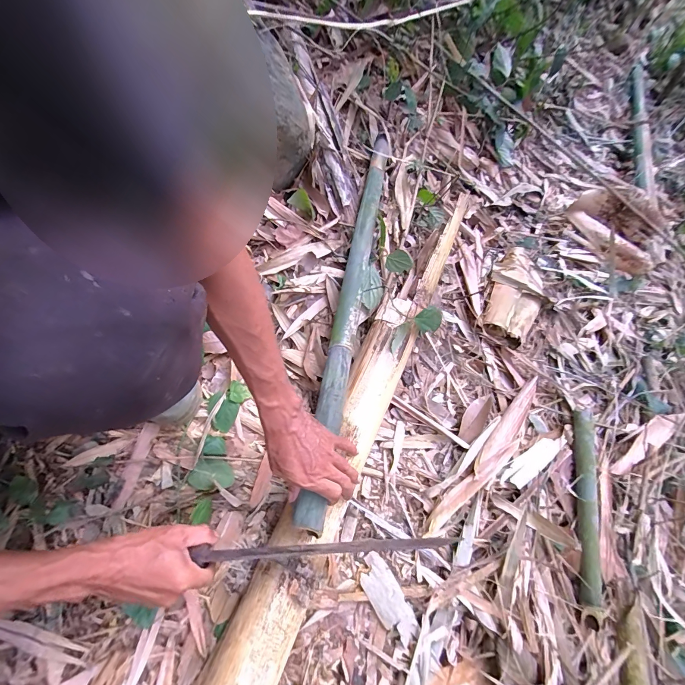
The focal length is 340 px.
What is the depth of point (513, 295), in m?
0.816
